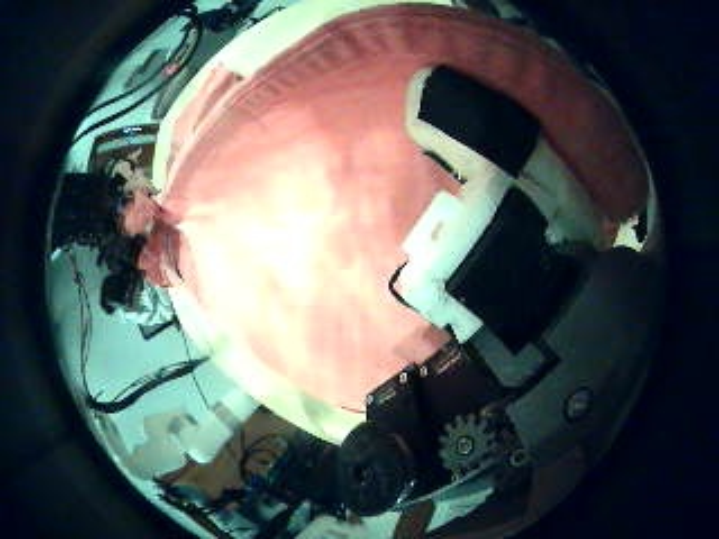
[request] the depth at the surface at (212, 335)?
Options: 133 millimetres | 550 millimetres | 66 millimetres | 271 millimetres
[reply] 271 millimetres
[request] I want to know how far the surface at (389, 162) is from the camera.
Options: 43 millimetres | 25 millimetres | 76 millimetres | 14 millimetres
[reply] 76 millimetres
[request] How far does the surface at (306, 403) lie from the point of view of this shot?
Options: 91 millimetres | 200 millimetres
[reply] 200 millimetres
[request] Determine the additional camera distance of the surface at (214, 326) over the surface at (423, 180).
Options: 81 millimetres | 168 millimetres
[reply] 168 millimetres
[request] Work out how far the surface at (259, 369) is from the camera's viewpoint.
Options: 103 millimetres | 457 millimetres | 960 millimetres | 217 millimetres
[reply] 217 millimetres
